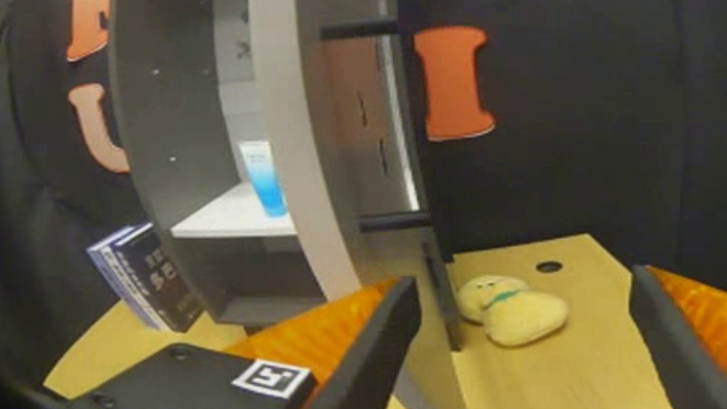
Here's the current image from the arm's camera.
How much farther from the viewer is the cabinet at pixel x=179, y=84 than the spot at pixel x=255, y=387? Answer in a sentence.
The additional distance from the camera to the cabinet at pixel x=179, y=84, beyond the spot at pixel x=255, y=387, is 0.572m.

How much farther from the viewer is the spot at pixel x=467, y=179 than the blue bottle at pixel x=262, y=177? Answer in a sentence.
The additional distance from the camera to the spot at pixel x=467, y=179, beyond the blue bottle at pixel x=262, y=177, is 0.380m.

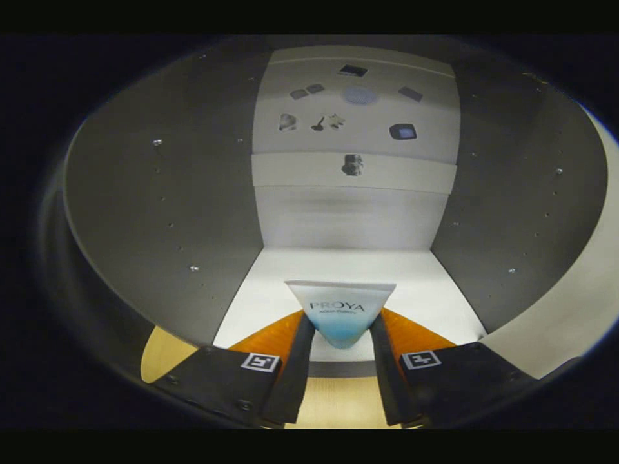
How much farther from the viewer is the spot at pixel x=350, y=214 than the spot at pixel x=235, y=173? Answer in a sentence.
The additional distance from the camera to the spot at pixel x=350, y=214, beyond the spot at pixel x=235, y=173, is 0.084m.

